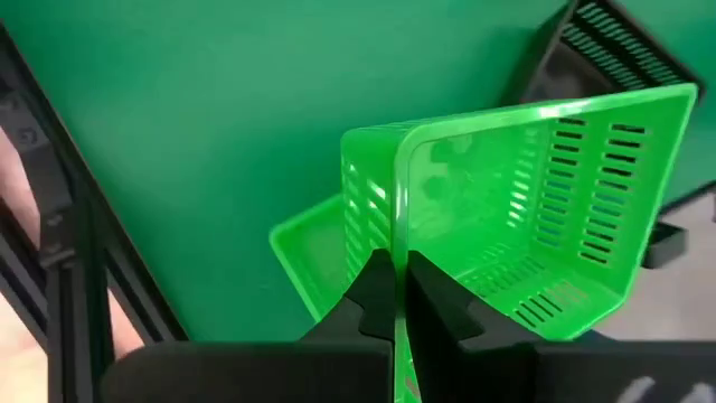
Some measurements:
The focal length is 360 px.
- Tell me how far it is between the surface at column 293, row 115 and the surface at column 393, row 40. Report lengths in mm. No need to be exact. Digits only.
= 99
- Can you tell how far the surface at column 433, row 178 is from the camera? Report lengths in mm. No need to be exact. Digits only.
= 181
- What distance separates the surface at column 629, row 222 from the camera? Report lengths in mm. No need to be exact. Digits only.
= 178
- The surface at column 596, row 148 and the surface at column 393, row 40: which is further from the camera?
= surface at column 393, row 40
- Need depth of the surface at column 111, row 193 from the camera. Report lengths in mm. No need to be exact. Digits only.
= 253
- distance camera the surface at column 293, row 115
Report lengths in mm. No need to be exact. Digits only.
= 277
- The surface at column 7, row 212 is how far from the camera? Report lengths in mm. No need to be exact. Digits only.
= 218
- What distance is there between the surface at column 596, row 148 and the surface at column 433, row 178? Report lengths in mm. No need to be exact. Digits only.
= 85
